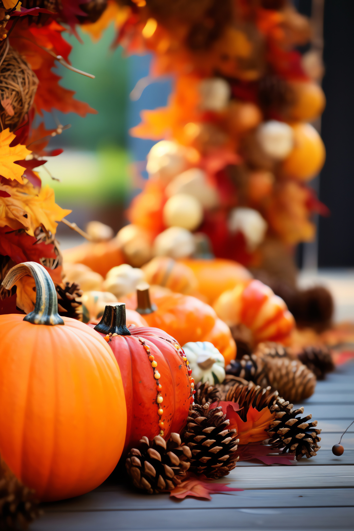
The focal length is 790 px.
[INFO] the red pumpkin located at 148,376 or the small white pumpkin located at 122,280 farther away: the small white pumpkin
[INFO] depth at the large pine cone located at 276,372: 41 inches
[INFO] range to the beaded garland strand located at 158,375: 32 inches
